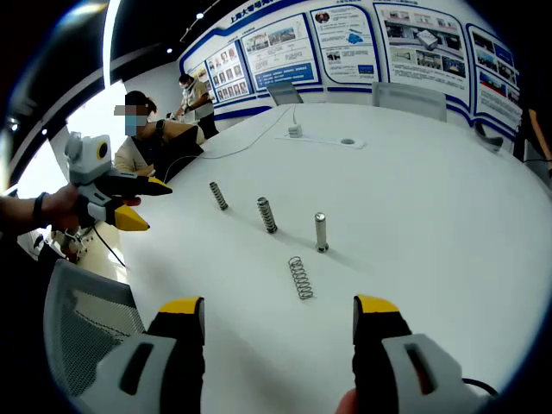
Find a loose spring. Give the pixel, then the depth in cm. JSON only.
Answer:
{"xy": [299, 278], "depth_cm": 19.9}

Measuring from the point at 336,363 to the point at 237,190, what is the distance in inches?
13.67

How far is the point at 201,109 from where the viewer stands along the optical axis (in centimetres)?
196.1

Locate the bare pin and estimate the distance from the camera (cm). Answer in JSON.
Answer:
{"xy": [321, 233], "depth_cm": 19.9}

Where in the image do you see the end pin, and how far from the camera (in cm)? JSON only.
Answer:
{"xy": [217, 195], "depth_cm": 31.2}

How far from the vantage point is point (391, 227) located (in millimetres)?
220

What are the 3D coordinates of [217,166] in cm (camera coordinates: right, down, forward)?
(-18.2, -13.8, 50.3)

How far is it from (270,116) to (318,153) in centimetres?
61.4

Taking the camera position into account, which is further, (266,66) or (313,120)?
(266,66)

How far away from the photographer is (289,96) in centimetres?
178.9

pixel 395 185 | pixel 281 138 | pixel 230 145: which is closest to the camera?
pixel 395 185

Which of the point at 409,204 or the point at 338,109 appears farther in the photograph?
the point at 338,109

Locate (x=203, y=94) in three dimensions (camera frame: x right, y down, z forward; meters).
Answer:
(-0.998, -1.555, 1.846)

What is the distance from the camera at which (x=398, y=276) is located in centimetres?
16.7

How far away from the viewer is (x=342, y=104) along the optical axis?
0.832 m

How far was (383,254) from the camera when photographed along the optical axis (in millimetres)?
194

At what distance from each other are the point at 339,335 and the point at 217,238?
0.736 ft

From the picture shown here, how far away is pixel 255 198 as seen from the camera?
0.337 metres

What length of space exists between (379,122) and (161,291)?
0.787 metres

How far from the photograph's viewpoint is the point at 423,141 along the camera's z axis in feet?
1.274
